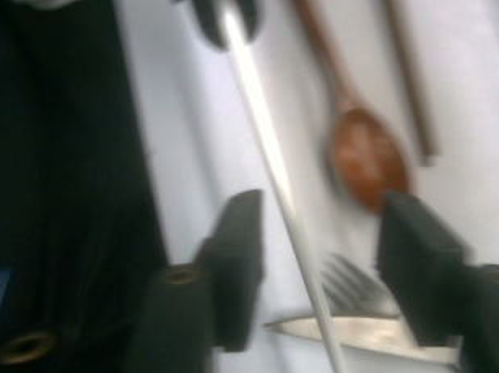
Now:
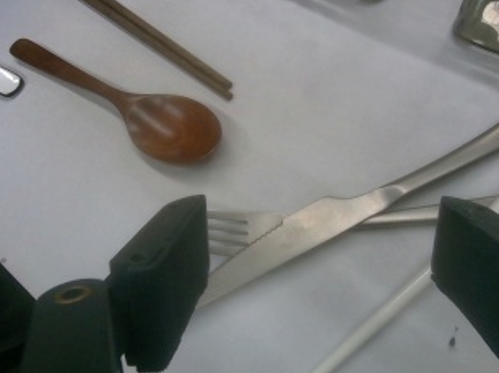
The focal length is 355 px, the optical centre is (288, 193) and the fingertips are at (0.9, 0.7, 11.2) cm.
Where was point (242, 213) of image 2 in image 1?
[376, 284]
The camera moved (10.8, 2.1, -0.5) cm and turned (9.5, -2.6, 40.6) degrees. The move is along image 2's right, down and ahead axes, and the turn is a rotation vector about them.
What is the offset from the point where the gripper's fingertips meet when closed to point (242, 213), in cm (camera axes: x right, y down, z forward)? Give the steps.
Match in image 1: (376, 284)
Lens distortion: small
Without the rotation = (376, 284) rotated by (-9.5, 2.6, -40.6) degrees = (457, 255)
Parallax in x = 457 - 242 = 215 px
Pixels from centre = 457 - 288 = 169 px
Depth = (focal length * move right - pixels from centre * move ahead) / parallax = (355 * 10.8 - 169 * (-0.5)) / 215 = (3834 - (-84.5)) / 215 = 3918.5 / 215 = 18.2 cm
Right of the camera = (x - centre x) * depth / focal length = (242 - 288) * 18.2 / 355 = -2.4 cm
Down from the camera = (y - centre y) * depth / focal length = (213 - 193) * 18.2 / 355 = 1.0 cm
From the fingertips = (right, down, depth) - fingertips = (-2.4, 1.0, 18.2) - (0.9, 0.7, 11.2) = (-3.3, 0.3, 7.0) cm
Is that point where the fingertips would close? no
